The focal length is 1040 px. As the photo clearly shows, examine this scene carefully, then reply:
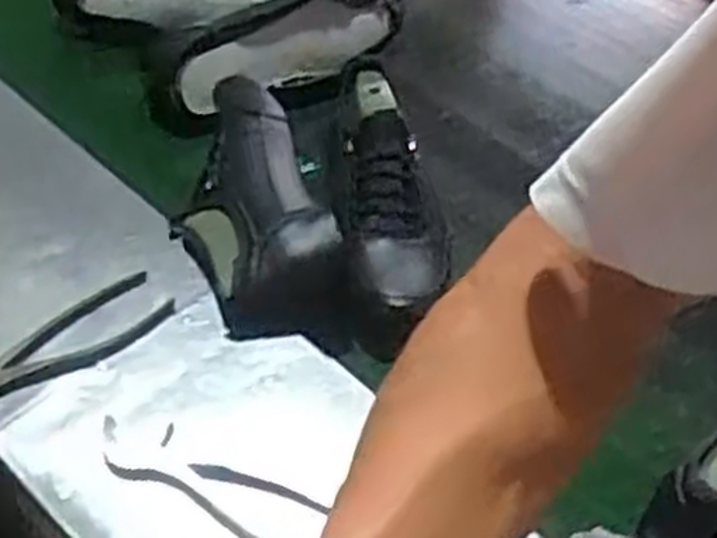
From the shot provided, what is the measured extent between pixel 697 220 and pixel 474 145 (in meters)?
0.696

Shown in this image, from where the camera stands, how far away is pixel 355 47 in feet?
3.472

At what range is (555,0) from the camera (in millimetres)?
1243

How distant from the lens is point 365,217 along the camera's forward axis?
2.797ft

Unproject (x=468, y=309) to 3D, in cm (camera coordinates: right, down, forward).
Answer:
(4.3, 1.6, 40.9)

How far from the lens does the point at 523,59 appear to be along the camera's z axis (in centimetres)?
114.7

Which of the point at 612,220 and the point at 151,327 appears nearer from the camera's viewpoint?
the point at 612,220

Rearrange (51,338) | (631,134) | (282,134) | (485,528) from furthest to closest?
(282,134), (51,338), (485,528), (631,134)

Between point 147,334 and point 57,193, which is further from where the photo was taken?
point 57,193

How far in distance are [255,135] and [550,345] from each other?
0.509 meters

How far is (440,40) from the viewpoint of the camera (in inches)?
47.47

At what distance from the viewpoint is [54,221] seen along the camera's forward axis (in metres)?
0.874

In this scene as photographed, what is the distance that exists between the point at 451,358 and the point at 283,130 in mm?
504

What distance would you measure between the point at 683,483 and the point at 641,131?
410 millimetres

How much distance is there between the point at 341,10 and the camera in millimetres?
1024

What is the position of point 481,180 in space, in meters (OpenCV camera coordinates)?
(0.113, -0.082, 0.958)

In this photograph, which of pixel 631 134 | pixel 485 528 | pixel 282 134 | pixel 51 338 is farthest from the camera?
pixel 282 134

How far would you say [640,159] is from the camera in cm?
35.2

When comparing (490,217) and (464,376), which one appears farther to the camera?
(490,217)

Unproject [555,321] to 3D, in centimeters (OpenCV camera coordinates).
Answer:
(7.6, 2.0, 40.2)

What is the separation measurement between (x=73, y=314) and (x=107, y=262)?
2.33 inches

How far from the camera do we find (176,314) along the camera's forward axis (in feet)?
2.661

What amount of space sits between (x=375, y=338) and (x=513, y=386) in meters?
0.435
